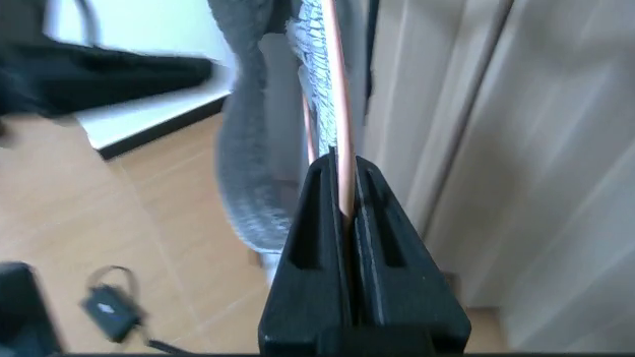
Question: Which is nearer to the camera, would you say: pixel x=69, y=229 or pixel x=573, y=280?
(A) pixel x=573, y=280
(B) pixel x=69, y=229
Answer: A

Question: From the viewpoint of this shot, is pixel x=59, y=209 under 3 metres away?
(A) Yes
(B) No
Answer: A

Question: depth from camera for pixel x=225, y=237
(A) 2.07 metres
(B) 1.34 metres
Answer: B

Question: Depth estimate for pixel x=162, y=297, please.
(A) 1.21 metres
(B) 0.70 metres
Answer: A

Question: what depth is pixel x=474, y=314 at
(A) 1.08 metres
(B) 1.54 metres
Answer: A

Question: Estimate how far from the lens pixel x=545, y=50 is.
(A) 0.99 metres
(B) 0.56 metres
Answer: B

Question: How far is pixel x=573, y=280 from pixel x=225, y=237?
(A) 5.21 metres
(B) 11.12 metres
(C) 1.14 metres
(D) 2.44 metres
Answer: C

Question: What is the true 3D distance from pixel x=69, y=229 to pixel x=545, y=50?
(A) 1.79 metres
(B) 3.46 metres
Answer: A

